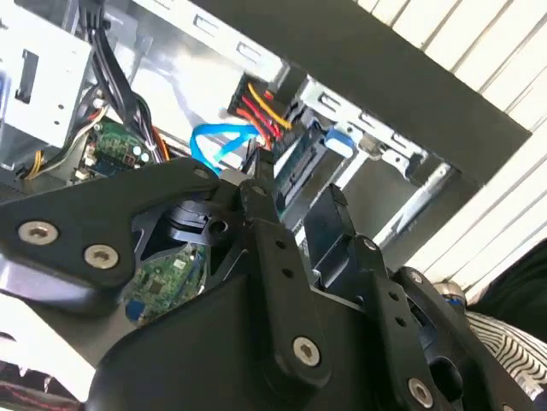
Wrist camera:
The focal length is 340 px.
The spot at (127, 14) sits 24.7 centimetres from the camera.
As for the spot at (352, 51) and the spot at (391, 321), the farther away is the spot at (352, 51).
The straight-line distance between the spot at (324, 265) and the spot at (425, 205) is 10.3 centimetres.
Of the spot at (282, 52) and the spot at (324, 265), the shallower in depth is the spot at (324, 265).
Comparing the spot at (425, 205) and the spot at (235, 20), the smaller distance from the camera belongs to the spot at (235, 20).
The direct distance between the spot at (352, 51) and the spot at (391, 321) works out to 12.4 centimetres.
